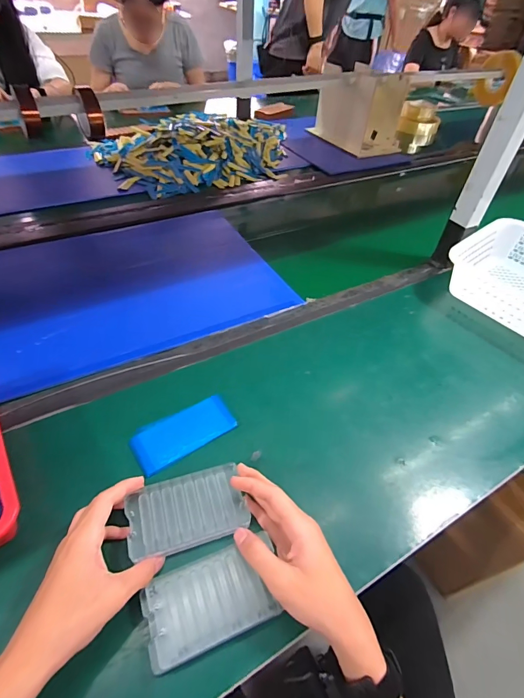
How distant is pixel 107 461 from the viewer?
43.2 cm

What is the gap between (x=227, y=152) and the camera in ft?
3.449

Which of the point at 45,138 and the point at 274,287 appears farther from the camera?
the point at 45,138

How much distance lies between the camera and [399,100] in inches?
46.72

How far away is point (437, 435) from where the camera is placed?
1.617 feet

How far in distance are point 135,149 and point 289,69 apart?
1.107 metres

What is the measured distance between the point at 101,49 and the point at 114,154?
67.0 centimetres

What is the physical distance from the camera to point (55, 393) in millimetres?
490

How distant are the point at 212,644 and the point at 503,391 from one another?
0.508m

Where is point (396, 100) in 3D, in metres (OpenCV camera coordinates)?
(0.436, -0.805, 1.189)

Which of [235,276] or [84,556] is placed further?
[235,276]

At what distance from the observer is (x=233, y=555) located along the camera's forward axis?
36.2cm

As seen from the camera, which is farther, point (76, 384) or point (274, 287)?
point (274, 287)

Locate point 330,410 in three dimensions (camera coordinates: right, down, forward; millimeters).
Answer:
(92, 82, 497)

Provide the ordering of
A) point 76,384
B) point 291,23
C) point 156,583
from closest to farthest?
point 156,583, point 76,384, point 291,23

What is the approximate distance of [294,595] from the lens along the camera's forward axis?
309 mm

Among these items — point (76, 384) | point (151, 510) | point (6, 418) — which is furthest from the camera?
point (76, 384)

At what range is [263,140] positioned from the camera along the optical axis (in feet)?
3.776

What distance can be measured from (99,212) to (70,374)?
0.499 meters

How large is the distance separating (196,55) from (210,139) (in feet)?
2.409

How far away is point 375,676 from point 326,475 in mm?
184

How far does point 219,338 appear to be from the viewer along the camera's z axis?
23.19 inches

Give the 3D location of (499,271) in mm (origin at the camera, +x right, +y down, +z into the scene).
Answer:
(508, -165, 786)
